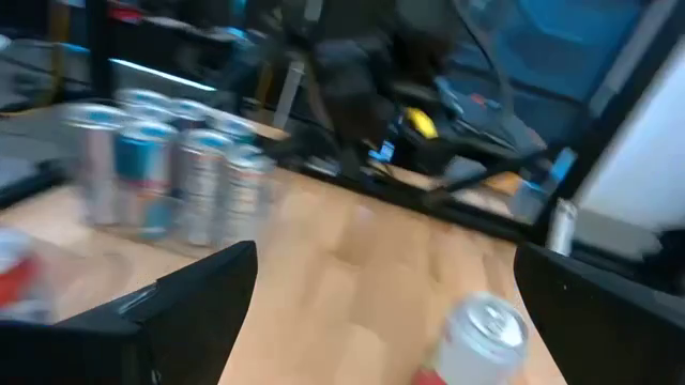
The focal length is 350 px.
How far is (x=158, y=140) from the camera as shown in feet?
1.206

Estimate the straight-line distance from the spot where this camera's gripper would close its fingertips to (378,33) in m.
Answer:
0.271

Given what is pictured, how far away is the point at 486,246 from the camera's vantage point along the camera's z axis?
0.615 metres

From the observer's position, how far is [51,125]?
2104mm

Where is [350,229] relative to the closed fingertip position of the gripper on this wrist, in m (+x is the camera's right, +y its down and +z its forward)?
(-0.002, 0.033, 0.447)

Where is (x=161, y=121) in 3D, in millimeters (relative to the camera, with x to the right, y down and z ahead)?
(-217, -89, 406)

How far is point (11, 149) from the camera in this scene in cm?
182.4

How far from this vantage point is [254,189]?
0.374 metres

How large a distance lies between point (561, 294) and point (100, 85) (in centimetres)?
228.7

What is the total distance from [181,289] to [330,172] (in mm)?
605

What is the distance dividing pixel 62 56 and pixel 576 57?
3458 mm

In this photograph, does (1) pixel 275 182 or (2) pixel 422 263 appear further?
(1) pixel 275 182

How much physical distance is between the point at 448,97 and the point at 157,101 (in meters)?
0.884

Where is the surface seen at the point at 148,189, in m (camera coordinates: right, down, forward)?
(-0.220, -0.008, 0.384)

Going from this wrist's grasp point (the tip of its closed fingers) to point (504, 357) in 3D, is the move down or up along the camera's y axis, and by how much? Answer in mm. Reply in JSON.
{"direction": "down", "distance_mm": 103}

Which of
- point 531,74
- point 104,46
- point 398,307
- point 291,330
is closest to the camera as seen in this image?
point 291,330

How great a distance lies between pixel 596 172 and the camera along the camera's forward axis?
55.3cm

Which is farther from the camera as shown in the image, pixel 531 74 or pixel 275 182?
pixel 531 74

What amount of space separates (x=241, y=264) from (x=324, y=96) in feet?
0.850

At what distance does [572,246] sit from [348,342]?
0.518 metres

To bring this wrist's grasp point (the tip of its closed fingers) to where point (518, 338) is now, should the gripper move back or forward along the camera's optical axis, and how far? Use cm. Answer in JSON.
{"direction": "forward", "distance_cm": 16.4}

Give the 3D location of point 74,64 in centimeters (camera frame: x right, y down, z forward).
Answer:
(-188.9, -92.1, 238.8)

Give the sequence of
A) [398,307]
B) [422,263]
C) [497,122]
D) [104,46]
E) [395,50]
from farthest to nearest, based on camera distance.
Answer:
1. [104,46]
2. [497,122]
3. [422,263]
4. [398,307]
5. [395,50]

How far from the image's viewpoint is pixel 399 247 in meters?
0.550

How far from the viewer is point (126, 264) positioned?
388mm

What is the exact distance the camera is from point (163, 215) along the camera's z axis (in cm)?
41.0

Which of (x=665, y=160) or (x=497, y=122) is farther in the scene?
(x=497, y=122)
